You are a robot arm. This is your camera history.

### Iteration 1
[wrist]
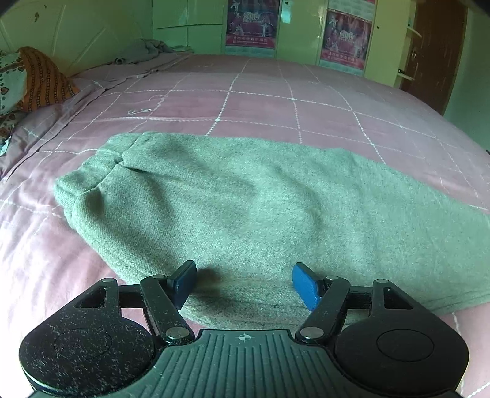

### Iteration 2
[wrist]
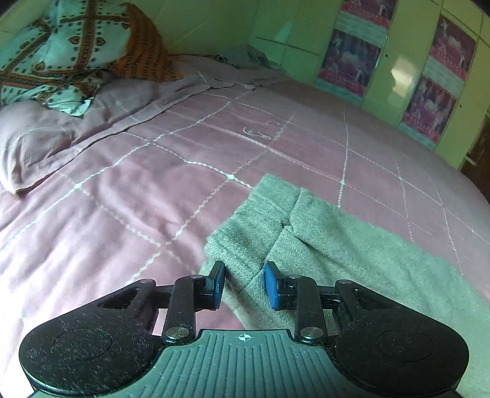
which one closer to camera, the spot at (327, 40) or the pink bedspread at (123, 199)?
the pink bedspread at (123, 199)

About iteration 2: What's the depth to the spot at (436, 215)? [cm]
~39.0 cm

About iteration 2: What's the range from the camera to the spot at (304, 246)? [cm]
~19.2 cm

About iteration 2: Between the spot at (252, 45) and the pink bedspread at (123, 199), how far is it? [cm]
~187.8 cm

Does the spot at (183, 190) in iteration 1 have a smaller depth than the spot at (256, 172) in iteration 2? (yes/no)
yes

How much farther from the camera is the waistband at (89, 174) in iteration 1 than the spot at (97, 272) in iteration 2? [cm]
3.2 cm

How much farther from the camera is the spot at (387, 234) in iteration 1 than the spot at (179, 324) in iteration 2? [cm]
14.3 cm

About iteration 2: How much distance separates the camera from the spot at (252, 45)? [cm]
~151.4 cm

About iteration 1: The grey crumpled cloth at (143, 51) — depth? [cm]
~85.1 cm

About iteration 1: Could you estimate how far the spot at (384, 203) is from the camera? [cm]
~24.2 cm

